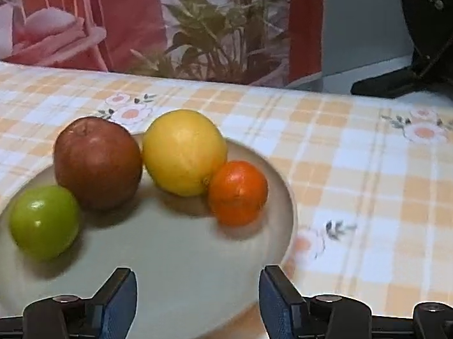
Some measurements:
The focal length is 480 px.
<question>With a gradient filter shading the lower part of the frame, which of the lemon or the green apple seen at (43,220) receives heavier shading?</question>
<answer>the green apple</answer>
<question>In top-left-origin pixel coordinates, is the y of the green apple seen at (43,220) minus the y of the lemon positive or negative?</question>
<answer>positive</answer>
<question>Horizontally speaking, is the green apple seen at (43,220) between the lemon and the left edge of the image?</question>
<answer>yes</answer>
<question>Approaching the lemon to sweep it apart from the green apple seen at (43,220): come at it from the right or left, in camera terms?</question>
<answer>left</answer>
